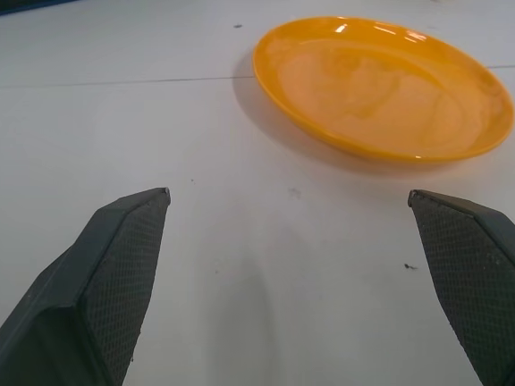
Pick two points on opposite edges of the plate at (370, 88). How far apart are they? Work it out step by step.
Real size ≈ 18.6 cm
Endpoints: (253, 67), (514, 114)
Size in pixels = √((514 − 253)² + (114 − 67)²) = 265 px
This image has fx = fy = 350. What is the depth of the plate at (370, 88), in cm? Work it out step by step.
Depth = focal length × real size / size in pixels = 350 × 18.6 / 265 = 24.6 cm
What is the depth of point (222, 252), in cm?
16.5
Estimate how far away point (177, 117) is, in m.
0.234
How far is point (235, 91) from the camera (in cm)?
26.0
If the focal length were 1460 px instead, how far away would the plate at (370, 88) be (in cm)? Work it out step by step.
Depth = focal length × real size / size in pixels = 1460 × 18.6 / 265 = 102.5 cm
